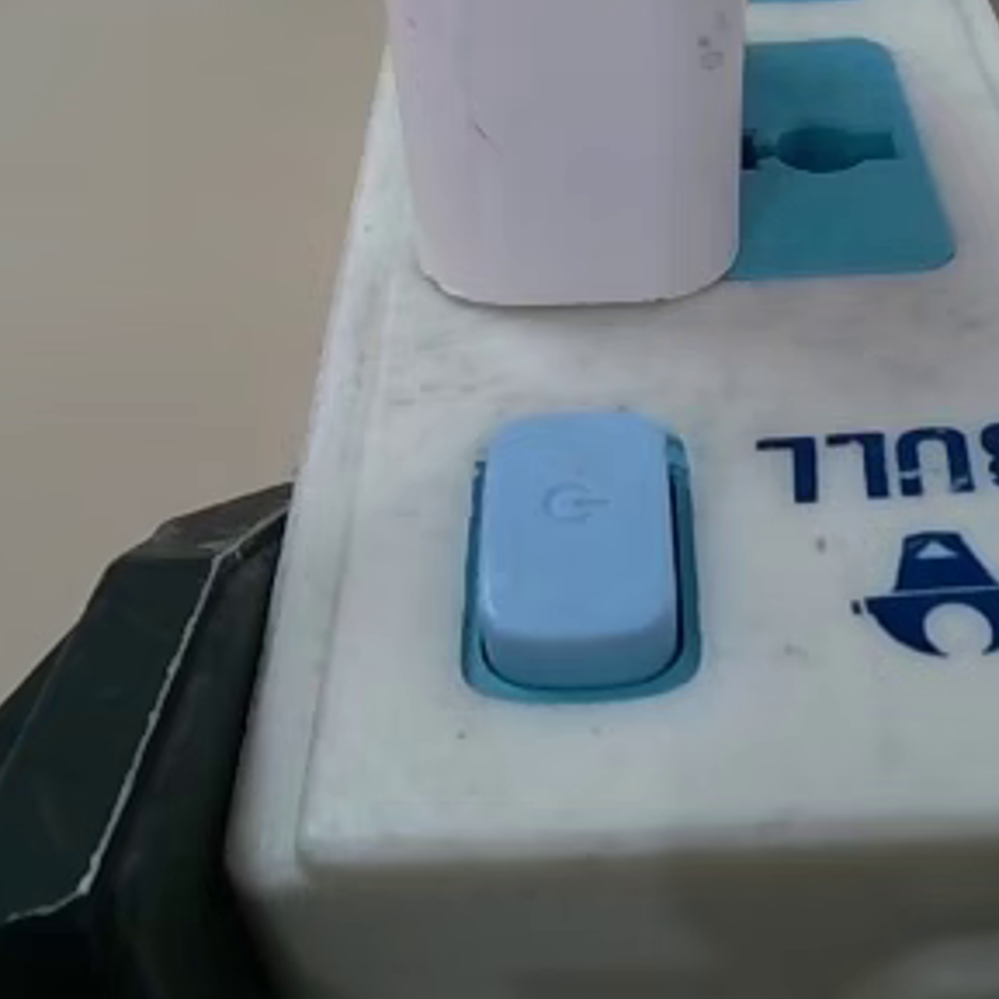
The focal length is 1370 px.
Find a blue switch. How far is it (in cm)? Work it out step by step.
Pixel: (570, 546)
Opposite edges: (466, 555), (692, 555)
Apparent size = 692 - 466 = 226 px
Physical size: about 1.2 cm
Distance from the camera = focal length * physical size / apparent size = 1370 * 1.2 / 226 = 7.3 cm
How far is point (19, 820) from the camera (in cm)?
6.1
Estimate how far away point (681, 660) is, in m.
0.07
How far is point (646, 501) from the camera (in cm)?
7.7
